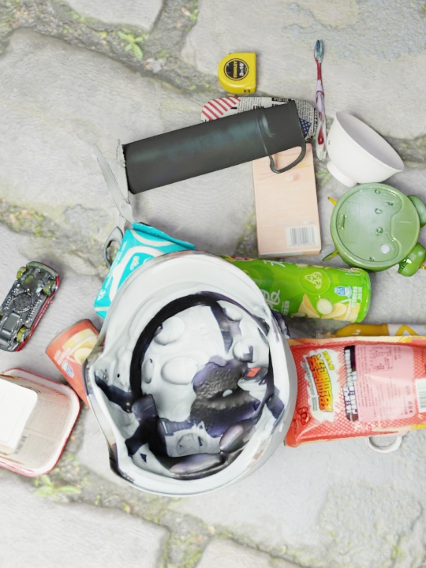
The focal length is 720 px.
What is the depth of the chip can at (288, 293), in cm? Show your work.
Opposite edges: (226, 260), (369, 274)
True size across the view: about 18.0 cm
Size in pixels = sqrt((369 - 226)^2 + (274 - 260)^2) = 144 px
Distance from the camera = focal length * true size / size in pixels = 720 * 18.0 / 144 = 90.0 cm
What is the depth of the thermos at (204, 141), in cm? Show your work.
Opposite edges: (125, 170), (301, 124)
True size across the view: about 24.1 cm
Size in pixels = sqrt((301 - 125)^2 + (170 - 124)^2) = 182 px
Distance from the camera = focal length * true size / size in pixels = 720 * 24.1 / 182 = 95.3 cm
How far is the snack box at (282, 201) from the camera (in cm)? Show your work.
Opposite edges: (282, 151), (291, 256)
True size across the view: about 14.4 cm
Size in pixels = sqrt((291 - 282)^2 + (256 - 151)^2) = 105 px
Distance from the camera = focal length * true size / size in pixels = 720 * 14.4 / 105 = 98.7 cm
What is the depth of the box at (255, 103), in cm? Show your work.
Opposite edges: (205, 103), (319, 125)
True size across the view: about 16.2 cm
Size in pixels = sqrt((319 - 205)^2 + (125 - 103)^2) = 116 px
Distance from the camera = focal length * true size / size in pixels = 720 * 16.2 / 116 = 100.6 cm
